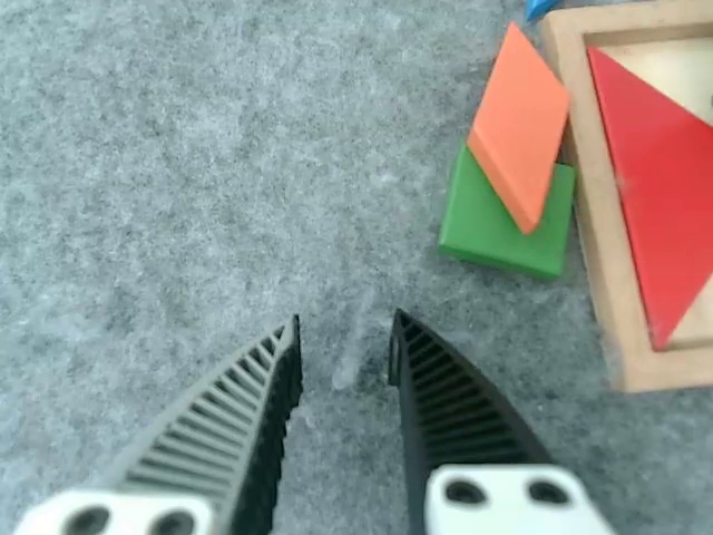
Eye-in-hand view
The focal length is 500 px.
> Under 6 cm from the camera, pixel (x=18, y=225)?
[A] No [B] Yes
A
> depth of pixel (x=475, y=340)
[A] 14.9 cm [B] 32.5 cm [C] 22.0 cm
A
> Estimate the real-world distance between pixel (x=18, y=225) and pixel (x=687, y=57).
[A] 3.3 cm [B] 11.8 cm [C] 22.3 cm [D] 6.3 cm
C
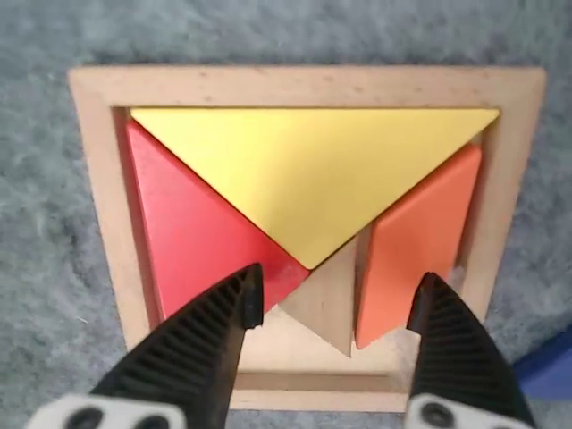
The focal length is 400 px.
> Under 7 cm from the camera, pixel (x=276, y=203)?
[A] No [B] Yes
A
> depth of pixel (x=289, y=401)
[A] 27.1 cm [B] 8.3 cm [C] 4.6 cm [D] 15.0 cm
D
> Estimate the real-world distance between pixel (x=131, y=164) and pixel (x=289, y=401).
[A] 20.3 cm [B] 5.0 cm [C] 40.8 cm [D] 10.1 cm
D
